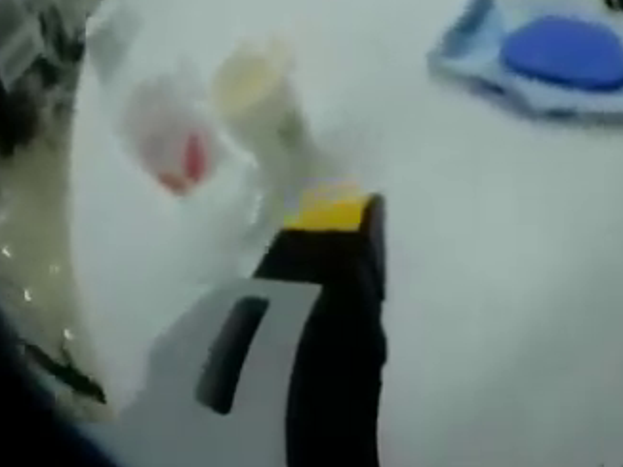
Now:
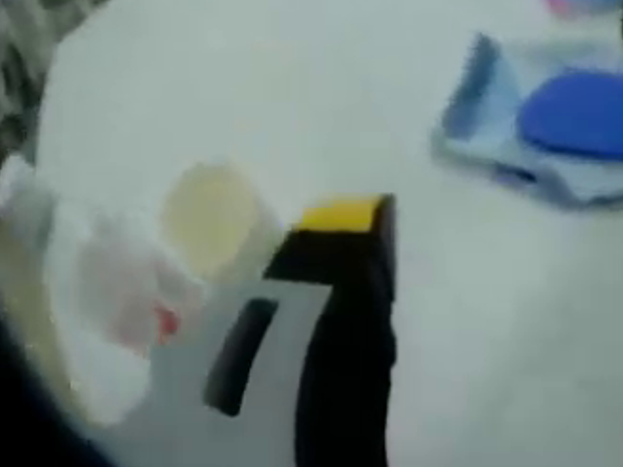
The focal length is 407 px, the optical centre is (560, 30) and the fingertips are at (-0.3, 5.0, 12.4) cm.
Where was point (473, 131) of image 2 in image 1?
[464, 53]
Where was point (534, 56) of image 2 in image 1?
[521, 4]
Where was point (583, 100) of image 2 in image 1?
[557, 39]
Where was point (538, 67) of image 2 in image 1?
[523, 13]
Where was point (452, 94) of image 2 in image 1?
[450, 26]
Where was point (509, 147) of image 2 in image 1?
[491, 68]
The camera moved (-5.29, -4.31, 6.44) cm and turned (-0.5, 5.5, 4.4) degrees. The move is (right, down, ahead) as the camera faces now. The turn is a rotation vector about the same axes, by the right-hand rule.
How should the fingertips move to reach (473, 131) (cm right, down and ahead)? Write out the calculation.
Same point in image 1: (464, 53)
Lens distortion: small
Without the rotation = (464, 53) rotated by (0.5, -5.5, -4.4) degrees = (424, 59)
Shift in y = 59 - 131 = -72 px
Pixels from centre = 59 - 30 = 29 px
Depth = (focal length * move down - pixels from centre * move ahead) / shift = (407 * (-4.31) - 29 * 6.44) / (-72) = (-1754.17 - 186.76) / (-72) = -1940.93 / (-72) = 27.0 cm
Right of the camera: about -5.9 cm
Down from the camera: about 6.9 cm
Offset = (right, down, depth) - fingertips = (-5.9, 6.9, 27.0) - (-0.3, 5.0, 12.4) = (-5.6, 1.9, 14.6) cm
Between the fingers? no
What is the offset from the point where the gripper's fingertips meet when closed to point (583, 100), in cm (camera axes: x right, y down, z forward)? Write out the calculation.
Same point in image 1: (557, 39)
Lens distortion: small
Without the rotation = (557, 39) rotated by (0.5, -5.5, -4.4) degrees = (518, 37)
Shift in x = 518 - 583 = -65 px
Pixels from centre = 518 - 560 = -42 px
Depth = (focal length * move right - pixels from centre * move ahead) / shift = (407 * (-5.29) - (-42) * 6.44) / (-65) = (-2153.03 - (-270.48)) / (-65) = -1882.55 / (-65) = 29.0 cm
Right of the camera = (x - centre x) * depth / focal length = (583 - 560) * 29.0 / 407 = 1.6 cm
Down from the camera = (y - centre y) * depth / focal length = (100 - 30) * 29.0 / 407 = 5.0 cm
Offset = (right, down, depth) - fingertips = (1.6, 5.0, 29.0) - (-0.3, 5.0, 12.4) = (1.9, 0.0, 16.6) cm
Between the fingers? no
